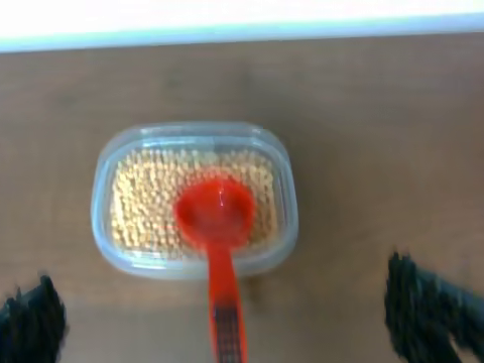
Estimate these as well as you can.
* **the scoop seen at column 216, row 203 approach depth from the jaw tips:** 0.18 m
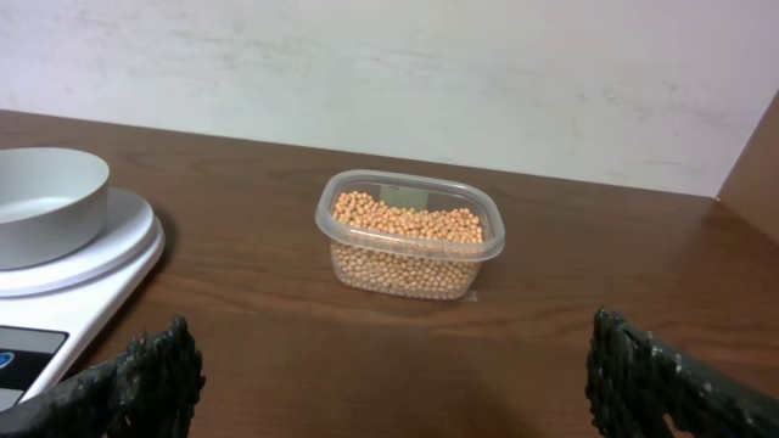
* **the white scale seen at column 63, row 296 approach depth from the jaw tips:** 0.16 m
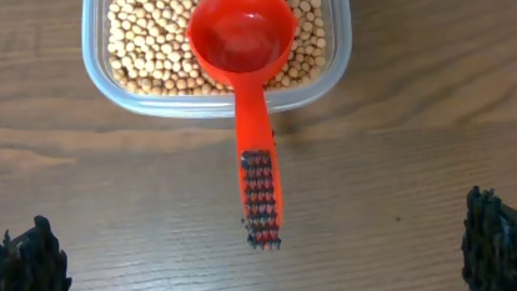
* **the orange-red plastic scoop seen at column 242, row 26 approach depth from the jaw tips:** 0.20 m
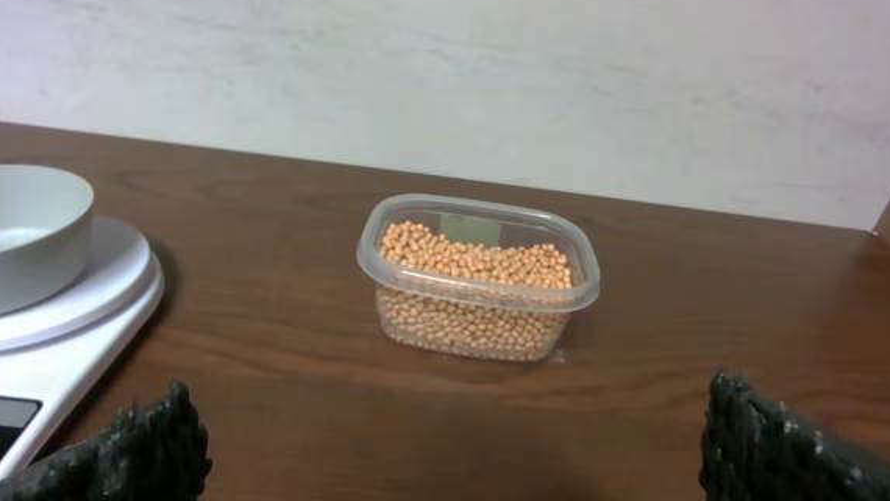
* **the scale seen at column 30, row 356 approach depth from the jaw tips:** 0.15 m
